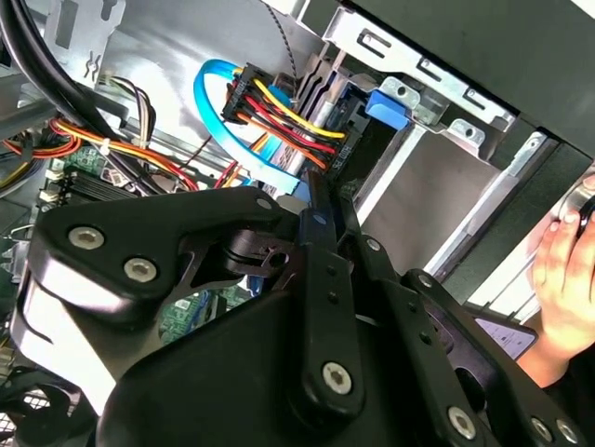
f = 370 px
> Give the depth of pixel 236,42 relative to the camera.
Around 10.9 in.
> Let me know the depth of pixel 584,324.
Close to 15.0 in.
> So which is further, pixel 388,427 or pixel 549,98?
The more distant is pixel 549,98.
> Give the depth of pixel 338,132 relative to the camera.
I'd estimate 6.1 in.
